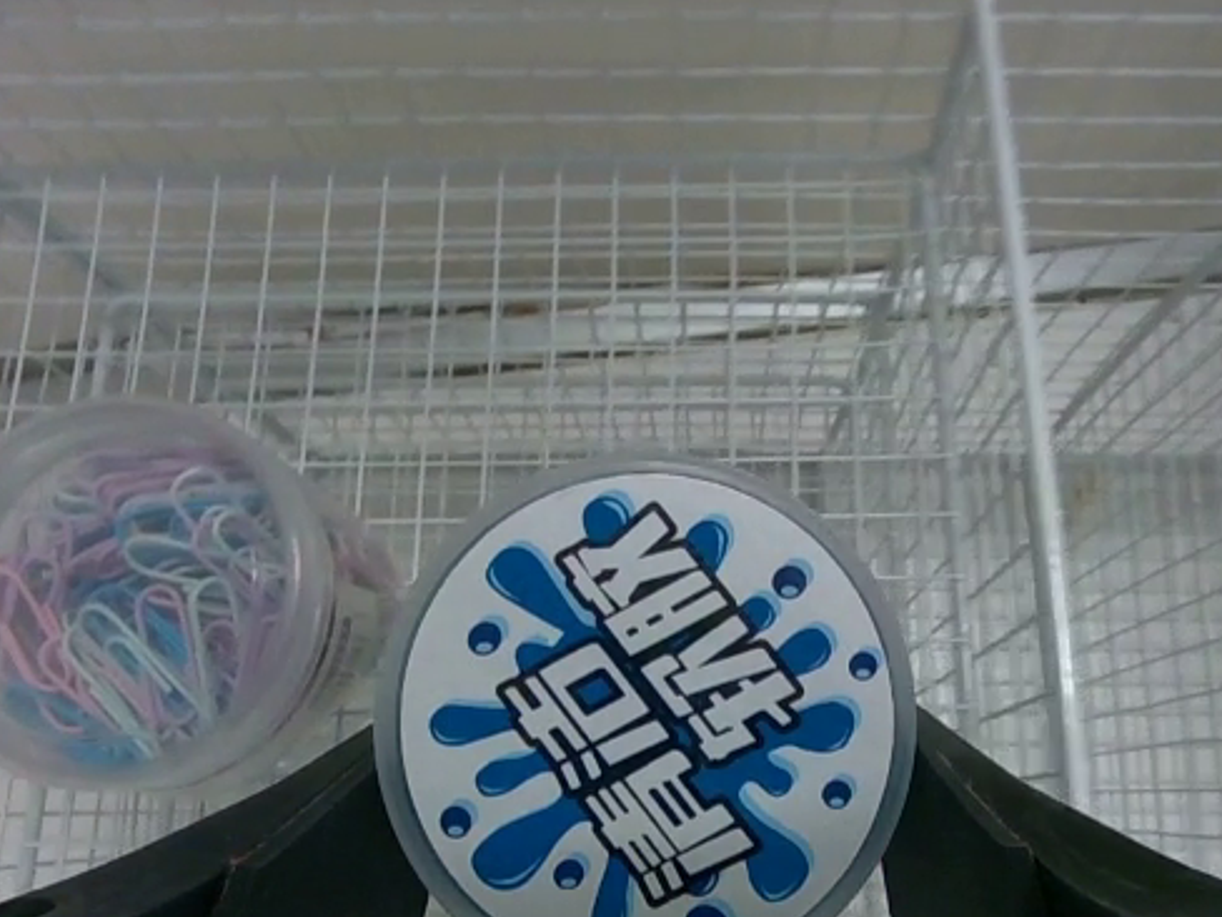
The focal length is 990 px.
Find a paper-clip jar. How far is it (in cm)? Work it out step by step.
Location: (126, 592)
Edge pixels: (0, 762), (267, 447)
Apparent size = sqrt((267 - 0)**2 + (762 - 447)**2) = 413 px
Real size ~ 6.2 cm
Depth = focal length * real size / apparent size = 990 * 6.2 / 413 = 14.9 cm
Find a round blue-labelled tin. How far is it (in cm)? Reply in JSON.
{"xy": [649, 712], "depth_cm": 11.3}
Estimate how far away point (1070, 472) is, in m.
0.414
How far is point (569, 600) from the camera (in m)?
0.114
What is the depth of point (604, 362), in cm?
41.3
